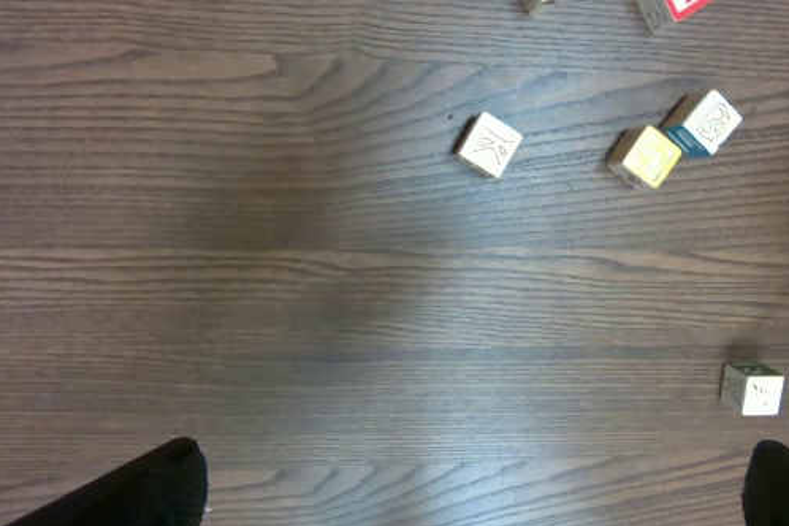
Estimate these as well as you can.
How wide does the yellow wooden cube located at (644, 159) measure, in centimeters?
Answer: Around 3.7 centimeters across.
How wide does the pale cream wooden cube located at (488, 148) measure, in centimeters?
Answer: Around 3.0 centimeters across.
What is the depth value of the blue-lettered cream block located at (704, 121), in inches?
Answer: Somewhere near 12.8 inches.
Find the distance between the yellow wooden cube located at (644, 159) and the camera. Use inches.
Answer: The yellow wooden cube located at (644, 159) sits about 12.9 inches away.
